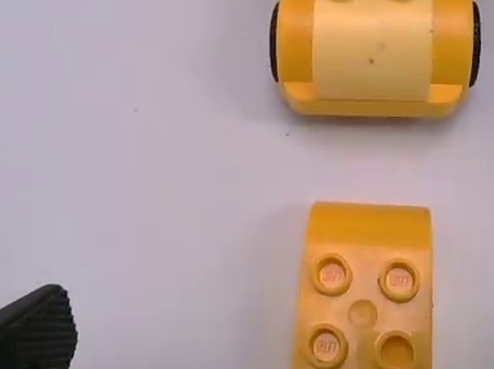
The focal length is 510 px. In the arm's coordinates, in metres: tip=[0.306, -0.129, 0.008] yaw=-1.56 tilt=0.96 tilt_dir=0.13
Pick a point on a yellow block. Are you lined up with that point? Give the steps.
Yellow block: at (362, 363)
Spot straight below the gripper: (333, 324)
Error right in the image ≈ 0.006 m
Error up in the image ≈ -0.008 m
Image right, in the arm's axes = (cos(yaw), sin(yaw)) = (cos(-1.56), sin(-1.56)) = (0.011, -1.000)
Image up, in the arm's axes = (-sin(yaw), cos(yaw)) = (1.000, 0.011)
Move = error right · image right + error up · image up = 0.006 · (0.011, -1.000) + (-0.008) · (1.000, 0.011) = (-0.008, -0.006) m
Target = tip + move = (0.306, -0.129) + (-0.008, -0.006) = (0.298, -0.135) m
Distance to move = √((-0.008)² + (-0.006)²) = 0.010 m
Lined up (within 0.02 m)? 0.010 < 0.02, so yes
